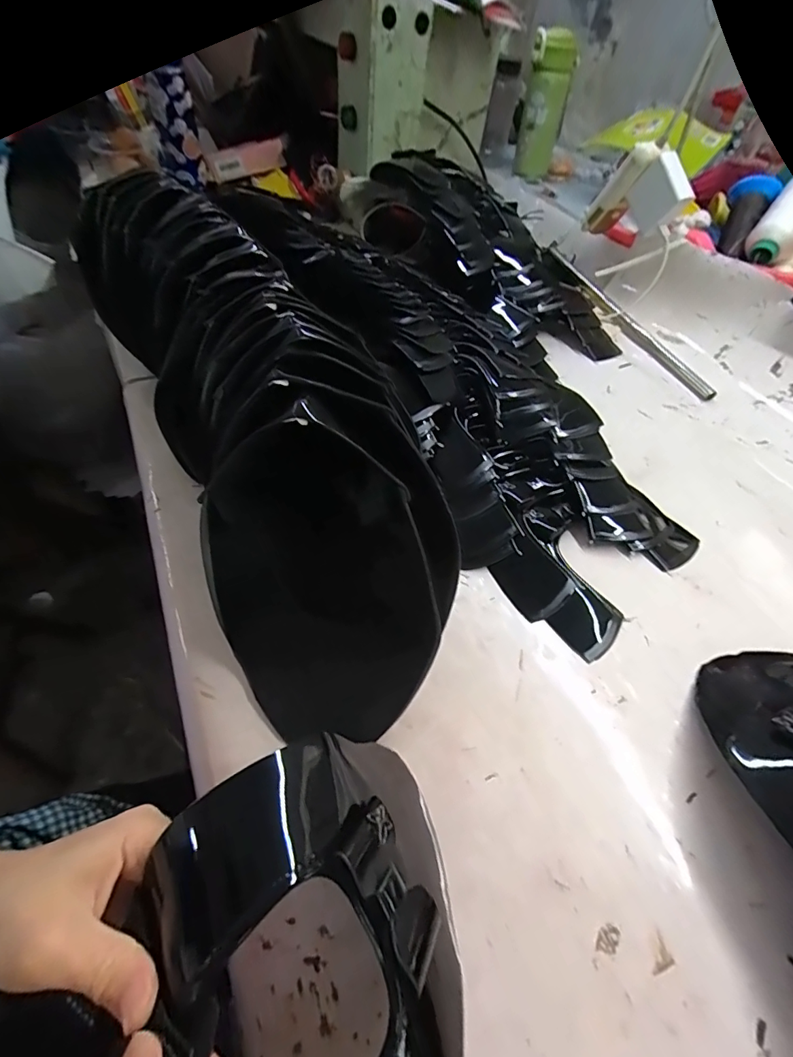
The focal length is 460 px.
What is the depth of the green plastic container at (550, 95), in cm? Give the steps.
Endpoints: (561, 26), (530, 181)
Real span ≈ 29.7 cm
Apparent span = √((561 − 530)² + (181 − 26)²) = 158 px
Distance = focal length × real span ÷ apparent span = 460 × 29.7 ÷ 158 = 86.5 cm
